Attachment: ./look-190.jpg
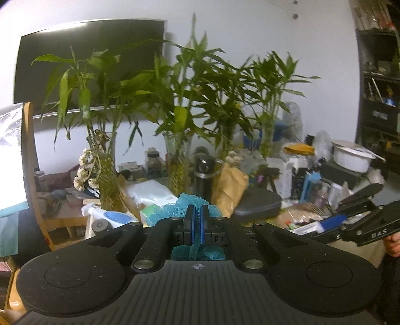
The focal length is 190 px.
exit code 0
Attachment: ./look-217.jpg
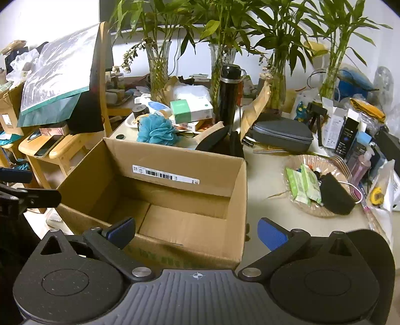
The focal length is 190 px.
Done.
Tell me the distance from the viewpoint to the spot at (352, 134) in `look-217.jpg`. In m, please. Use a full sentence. Seen from the camera, the spot at (352, 134) in `look-217.jpg` lies at a depth of 0.488 m.
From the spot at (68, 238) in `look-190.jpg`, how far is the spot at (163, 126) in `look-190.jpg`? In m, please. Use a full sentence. A string stretched from the spot at (68, 238) in `look-190.jpg` to the spot at (163, 126) in `look-190.jpg` would measure 0.746 m.
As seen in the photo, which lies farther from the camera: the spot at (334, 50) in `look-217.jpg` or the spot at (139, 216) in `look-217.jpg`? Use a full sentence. Between the spot at (334, 50) in `look-217.jpg` and the spot at (139, 216) in `look-217.jpg`, the greater distance from the camera belongs to the spot at (334, 50) in `look-217.jpg`.
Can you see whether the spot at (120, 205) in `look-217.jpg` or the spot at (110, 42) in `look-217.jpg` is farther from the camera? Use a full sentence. Comparing how far the spot at (120, 205) in `look-217.jpg` and the spot at (110, 42) in `look-217.jpg` are from the camera, the farther is the spot at (110, 42) in `look-217.jpg`.
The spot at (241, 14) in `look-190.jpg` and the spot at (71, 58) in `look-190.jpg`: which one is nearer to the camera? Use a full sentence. Of the spot at (241, 14) in `look-190.jpg` and the spot at (71, 58) in `look-190.jpg`, nearest the camera position is the spot at (71, 58) in `look-190.jpg`.
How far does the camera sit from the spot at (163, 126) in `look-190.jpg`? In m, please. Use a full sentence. The scene depth at the spot at (163, 126) in `look-190.jpg` is 0.608 m.
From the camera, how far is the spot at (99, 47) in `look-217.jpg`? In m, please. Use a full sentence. From where the picture was taken, the spot at (99, 47) in `look-217.jpg` is about 0.645 m away.
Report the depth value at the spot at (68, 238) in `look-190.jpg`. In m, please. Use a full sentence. The z-distance from the camera to the spot at (68, 238) in `look-190.jpg` is 0.719 m.
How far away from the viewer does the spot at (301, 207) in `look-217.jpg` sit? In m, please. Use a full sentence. Measured from the camera, the spot at (301, 207) in `look-217.jpg` is 0.408 m away.
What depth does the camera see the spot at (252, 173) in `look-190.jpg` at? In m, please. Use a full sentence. The distance between the lens and the spot at (252, 173) in `look-190.jpg` is 0.801 m.
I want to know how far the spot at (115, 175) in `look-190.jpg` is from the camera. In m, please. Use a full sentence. The spot at (115, 175) in `look-190.jpg` appears at a camera distance of 0.608 m.
